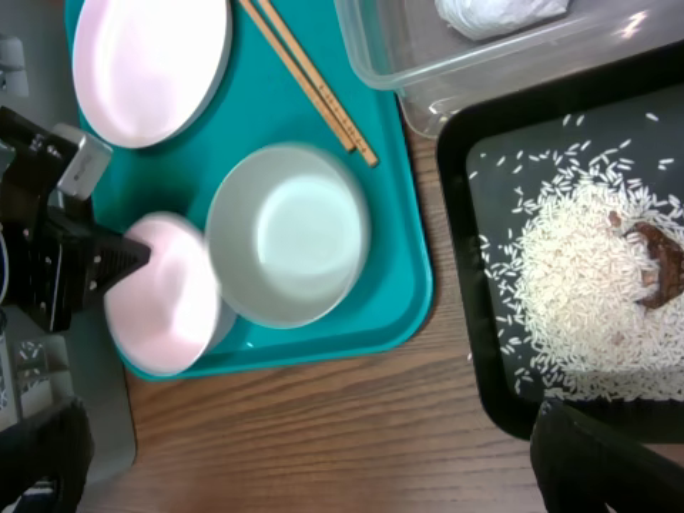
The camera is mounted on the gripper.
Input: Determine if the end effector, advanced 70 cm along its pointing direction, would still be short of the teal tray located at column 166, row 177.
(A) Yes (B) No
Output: B
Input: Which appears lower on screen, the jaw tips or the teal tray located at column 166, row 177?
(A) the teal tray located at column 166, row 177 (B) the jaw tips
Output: B
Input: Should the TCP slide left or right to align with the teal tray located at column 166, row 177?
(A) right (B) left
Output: B
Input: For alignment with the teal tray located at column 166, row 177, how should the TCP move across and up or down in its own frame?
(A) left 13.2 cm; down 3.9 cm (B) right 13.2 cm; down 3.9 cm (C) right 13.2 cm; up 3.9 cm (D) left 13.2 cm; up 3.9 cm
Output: A
